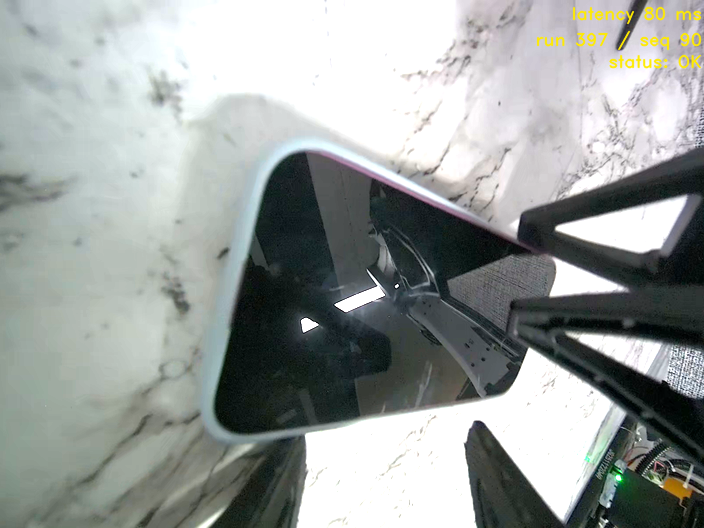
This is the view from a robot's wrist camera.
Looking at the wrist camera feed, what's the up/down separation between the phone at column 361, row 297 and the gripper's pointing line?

4.1 cm up

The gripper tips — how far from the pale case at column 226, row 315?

6.0 cm

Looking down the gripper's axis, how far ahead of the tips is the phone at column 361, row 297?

1.5 cm

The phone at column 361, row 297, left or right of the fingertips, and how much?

0.5 cm left

